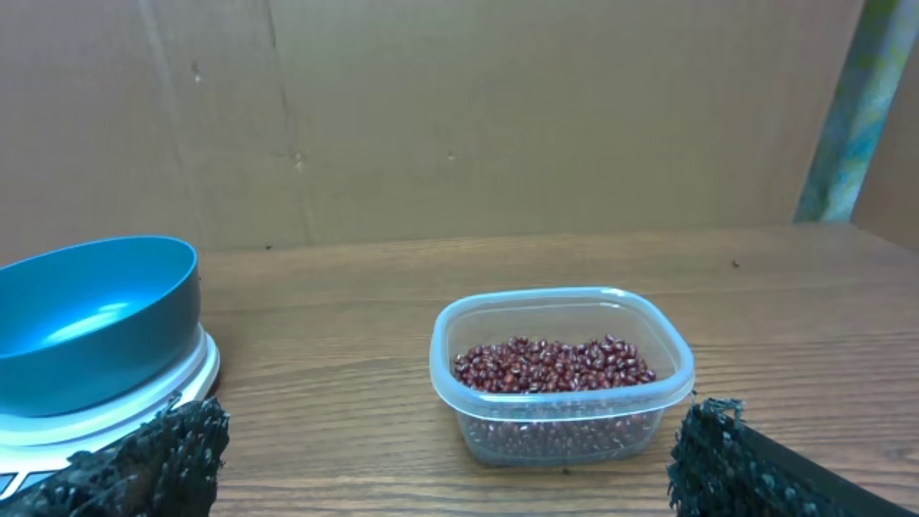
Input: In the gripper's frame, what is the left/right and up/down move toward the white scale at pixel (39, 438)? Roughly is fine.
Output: 265mm left / 156mm down
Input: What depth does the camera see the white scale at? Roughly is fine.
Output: approx. 293mm
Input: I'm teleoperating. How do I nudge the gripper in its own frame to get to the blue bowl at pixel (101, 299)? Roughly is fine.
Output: 307mm left / 127mm down / 272mm forward
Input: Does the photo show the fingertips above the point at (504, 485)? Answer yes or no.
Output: yes
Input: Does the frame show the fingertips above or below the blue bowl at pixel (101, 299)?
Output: below
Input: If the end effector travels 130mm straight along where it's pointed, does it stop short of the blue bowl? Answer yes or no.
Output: yes
